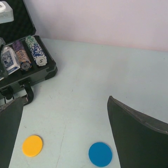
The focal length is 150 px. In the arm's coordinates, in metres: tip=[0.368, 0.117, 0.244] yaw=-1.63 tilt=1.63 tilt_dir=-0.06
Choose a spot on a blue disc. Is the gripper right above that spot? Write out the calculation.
Blue disc: at (100, 154)
Where the gripper would land: (83, 164)
Offset right in the picture ≈ 0.038 m
Offset up in the picture ≈ 0.018 m
Picture right, in the arm's axes = (cos(yaw), sin(yaw)) = (cos(-1.63), sin(-1.63)) = (-0.059, -0.998)
Picture up, in the arm's axes = (-sin(yaw), cos(yaw)) = (0.998, -0.059)
Move = offset right × picture right + offset up × picture up = 0.038 × (-0.059, -0.998) + 0.018 × (0.998, -0.059) = (0.016, -0.039) m
Goal = tip + move = (0.368, 0.117) + (0.016, -0.039) = (0.384, 0.078) m
Length of the move = √(0.016² + (-0.039)²) = 0.042 m
Lined up (within 0.02 m)? 0.042 ≥ 0.02, so no
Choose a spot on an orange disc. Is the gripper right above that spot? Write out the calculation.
Orange disc: at (32, 145)
Where the gripper would land: (83, 164)
Offset right in the picture ≈ -0.118 m
Offset up in the picture ≈ 0.044 m
Picture right, in the arm's axes = (cos(yaw), sin(yaw)) = (cos(-1.63), sin(-1.63)) = (-0.059, -0.998)
Picture up, in the arm's axes = (-sin(yaw), cos(yaw)) = (0.998, -0.059)
Move = offset right × picture right + offset up × picture up = -0.118 × (-0.059, -0.998) + 0.044 × (0.998, -0.059) = (0.051, 0.115) m
Goal = tip + move = (0.368, 0.117) + (0.051, 0.115) = (0.419, 0.232) m
Length of the move = √(0.051² + 0.115²) = 0.126 m
Lined up (within 0.02 m)? 0.126 ≥ 0.02, so no
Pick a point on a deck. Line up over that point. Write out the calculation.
Deck: at (9, 58)
Where the gripper would land: (83, 164)
Offset right in the picture ≈ -0.176 m
Offset up in the picture ≈ 0.243 m
Picture right, in the arm's axes = (cos(yaw), sin(yaw)) = (cos(-1.63), sin(-1.63)) = (-0.059, -0.998)
Picture up, in the arm's axes = (-sin(yaw), cos(yaw)) = (0.998, -0.059)
Move = offset right × picture right + offset up × picture up = -0.176 × (-0.059, -0.998) + 0.243 × (0.998, -0.059) = (0.253, 0.161) m
Goal = tip + move = (0.368, 0.117) + (0.253, 0.161) = (0.621, 0.278) m
Length of the move = √(0.253² + 0.161²) = 0.300 m
Lined up before moving (within 0.02 m)? 0.300 ≥ 0.02, so no
